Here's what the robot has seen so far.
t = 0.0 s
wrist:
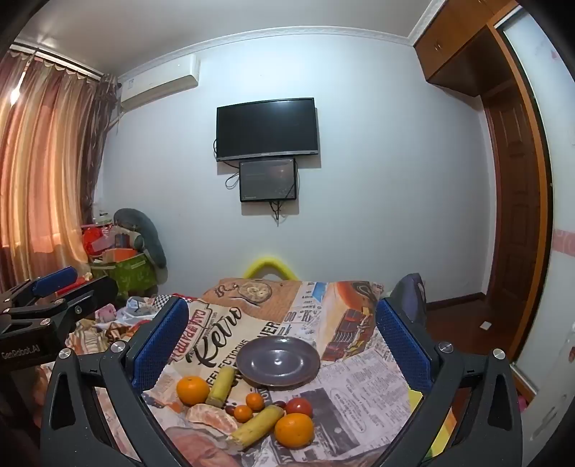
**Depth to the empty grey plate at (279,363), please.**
0.47 meters.

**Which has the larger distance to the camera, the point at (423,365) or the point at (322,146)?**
The point at (322,146).

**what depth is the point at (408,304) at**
1.33 meters.

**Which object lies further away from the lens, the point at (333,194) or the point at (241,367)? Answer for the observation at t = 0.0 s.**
The point at (333,194).

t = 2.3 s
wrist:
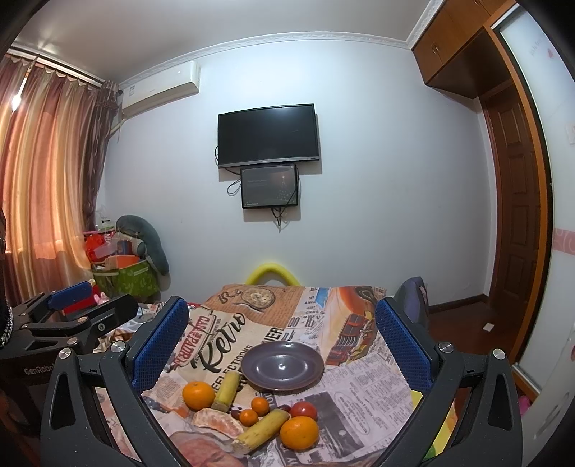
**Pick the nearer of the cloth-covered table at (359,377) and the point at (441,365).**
The point at (441,365).

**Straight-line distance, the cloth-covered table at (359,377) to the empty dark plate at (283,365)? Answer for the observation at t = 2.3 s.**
0.19 meters.

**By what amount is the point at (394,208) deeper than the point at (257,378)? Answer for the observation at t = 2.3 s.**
1.07 meters.

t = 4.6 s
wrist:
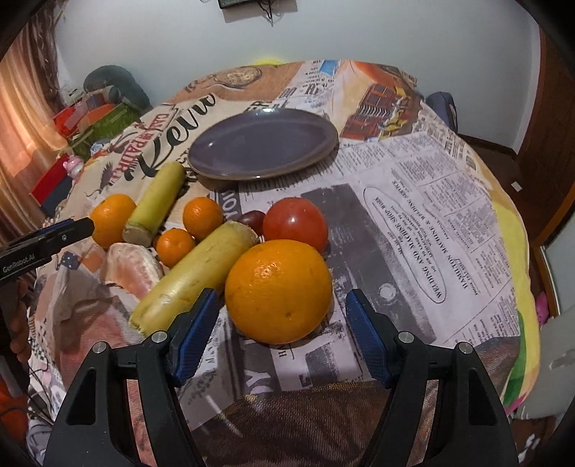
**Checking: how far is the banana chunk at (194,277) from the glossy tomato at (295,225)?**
0.07 meters.

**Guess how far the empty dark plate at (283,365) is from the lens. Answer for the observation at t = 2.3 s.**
0.48 meters.

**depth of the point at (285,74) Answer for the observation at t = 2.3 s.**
1.43 meters.

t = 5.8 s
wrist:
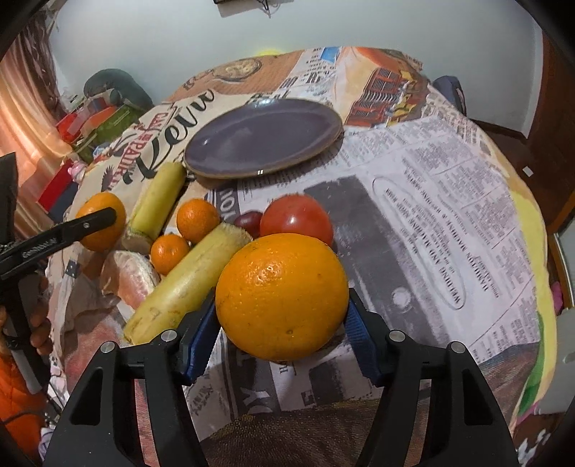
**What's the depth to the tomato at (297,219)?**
0.13 meters.

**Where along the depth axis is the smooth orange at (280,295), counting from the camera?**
0.09 meters.

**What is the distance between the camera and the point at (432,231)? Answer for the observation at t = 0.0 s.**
1.48 meters.

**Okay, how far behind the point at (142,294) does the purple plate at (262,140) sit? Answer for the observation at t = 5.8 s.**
0.11 meters.

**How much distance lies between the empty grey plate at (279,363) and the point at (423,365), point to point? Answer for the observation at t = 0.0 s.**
0.48 meters.

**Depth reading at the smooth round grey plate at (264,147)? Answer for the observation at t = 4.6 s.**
0.27 meters.

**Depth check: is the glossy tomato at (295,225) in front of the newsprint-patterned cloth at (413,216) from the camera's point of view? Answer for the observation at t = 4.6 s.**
Yep.

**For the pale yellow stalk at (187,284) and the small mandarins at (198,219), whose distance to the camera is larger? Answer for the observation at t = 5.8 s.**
The small mandarins.

